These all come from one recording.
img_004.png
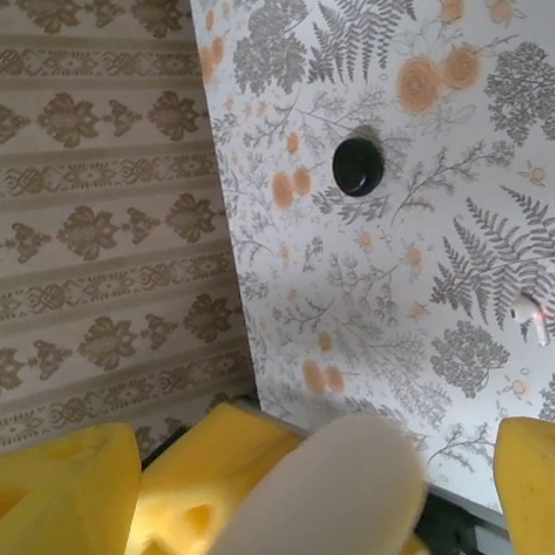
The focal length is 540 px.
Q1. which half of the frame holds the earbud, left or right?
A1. right

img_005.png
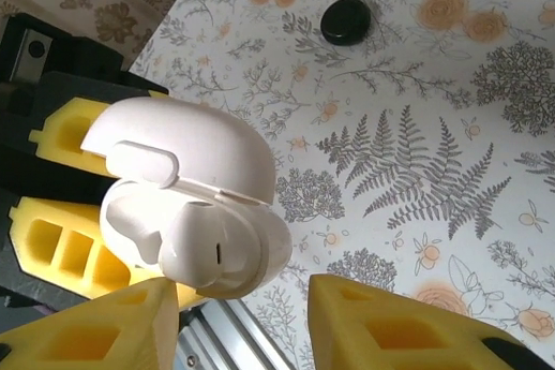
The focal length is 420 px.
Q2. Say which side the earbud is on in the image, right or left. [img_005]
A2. left

